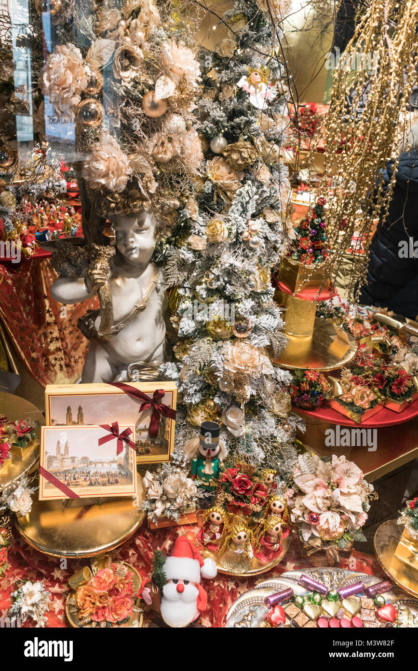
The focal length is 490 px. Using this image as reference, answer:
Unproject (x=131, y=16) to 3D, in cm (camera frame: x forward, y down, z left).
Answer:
(125, -82, 20)

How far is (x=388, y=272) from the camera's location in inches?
115

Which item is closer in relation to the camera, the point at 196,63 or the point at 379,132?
the point at 196,63

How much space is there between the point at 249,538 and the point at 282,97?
4.49ft

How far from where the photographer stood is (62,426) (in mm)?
1490

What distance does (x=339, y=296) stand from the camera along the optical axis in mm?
2727

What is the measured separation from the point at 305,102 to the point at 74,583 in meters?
2.33

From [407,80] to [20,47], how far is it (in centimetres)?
136

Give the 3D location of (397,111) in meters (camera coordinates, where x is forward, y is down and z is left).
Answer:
(1.81, -0.83, -0.70)

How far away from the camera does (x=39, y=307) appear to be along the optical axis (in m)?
2.23

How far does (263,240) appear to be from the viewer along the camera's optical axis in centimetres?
158

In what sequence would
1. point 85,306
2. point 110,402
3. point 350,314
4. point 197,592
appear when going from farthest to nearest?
point 350,314
point 85,306
point 110,402
point 197,592

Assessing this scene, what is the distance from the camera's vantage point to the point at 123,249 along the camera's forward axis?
152 cm

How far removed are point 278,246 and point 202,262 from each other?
265 mm

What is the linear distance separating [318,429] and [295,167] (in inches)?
43.0

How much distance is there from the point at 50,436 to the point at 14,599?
1.42 feet

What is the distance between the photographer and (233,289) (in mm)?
1545

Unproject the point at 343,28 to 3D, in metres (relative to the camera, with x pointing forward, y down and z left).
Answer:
(2.25, -1.41, -0.62)

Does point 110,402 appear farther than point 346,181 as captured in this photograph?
No

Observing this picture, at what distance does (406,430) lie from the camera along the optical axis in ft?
7.13

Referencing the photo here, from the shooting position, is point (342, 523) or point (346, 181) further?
point (346, 181)

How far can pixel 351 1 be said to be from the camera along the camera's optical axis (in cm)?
206

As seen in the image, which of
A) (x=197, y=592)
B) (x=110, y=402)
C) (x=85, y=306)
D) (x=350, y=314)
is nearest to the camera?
(x=197, y=592)
